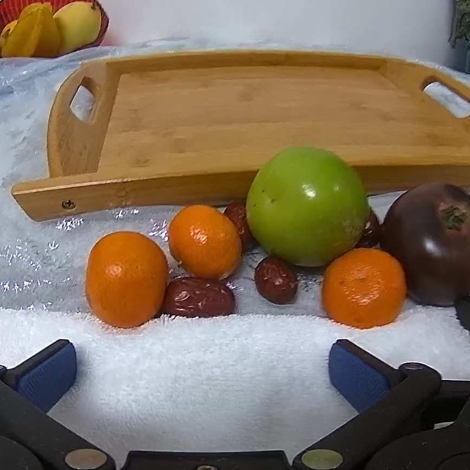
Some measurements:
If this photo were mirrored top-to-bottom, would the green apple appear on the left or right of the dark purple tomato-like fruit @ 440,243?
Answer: Left
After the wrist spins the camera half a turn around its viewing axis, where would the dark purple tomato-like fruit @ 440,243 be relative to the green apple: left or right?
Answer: Left
